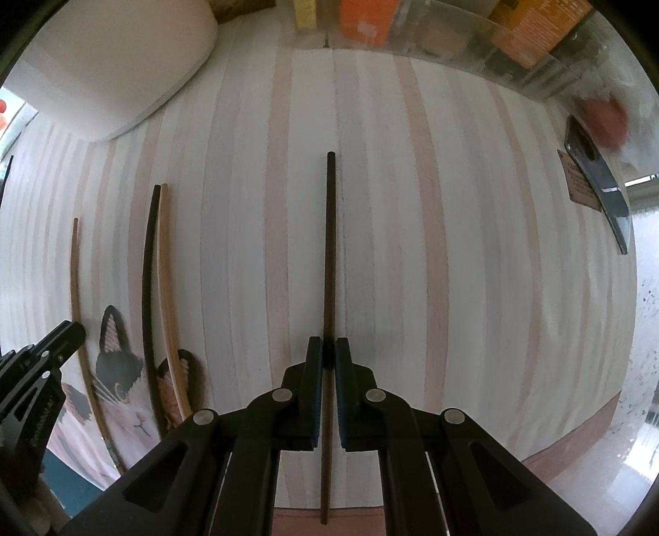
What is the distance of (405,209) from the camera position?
0.126 meters

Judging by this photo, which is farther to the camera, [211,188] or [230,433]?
[211,188]

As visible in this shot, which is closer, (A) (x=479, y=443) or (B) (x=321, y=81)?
(A) (x=479, y=443)

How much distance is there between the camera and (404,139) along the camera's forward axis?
12.5 centimetres

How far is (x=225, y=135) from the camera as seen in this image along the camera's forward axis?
0.413ft

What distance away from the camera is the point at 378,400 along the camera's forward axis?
0.073 metres

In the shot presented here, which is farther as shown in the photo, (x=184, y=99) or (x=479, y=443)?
(x=184, y=99)

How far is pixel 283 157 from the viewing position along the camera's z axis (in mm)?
126

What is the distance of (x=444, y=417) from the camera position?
65 mm

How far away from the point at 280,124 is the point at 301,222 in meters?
0.063

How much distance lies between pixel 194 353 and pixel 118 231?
10.2 cm

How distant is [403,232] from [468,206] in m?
0.044

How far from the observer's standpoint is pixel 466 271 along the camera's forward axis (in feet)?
0.413

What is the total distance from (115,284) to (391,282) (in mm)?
179

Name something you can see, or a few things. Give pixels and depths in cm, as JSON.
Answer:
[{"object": "dark chopstick", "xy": [329, 246], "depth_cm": 12.7}]

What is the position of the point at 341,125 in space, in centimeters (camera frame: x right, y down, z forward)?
(0.6, -8.6, 12.4)

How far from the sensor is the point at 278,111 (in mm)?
125

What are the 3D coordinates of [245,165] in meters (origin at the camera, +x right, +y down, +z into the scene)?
(-0.047, -0.063, 0.126)
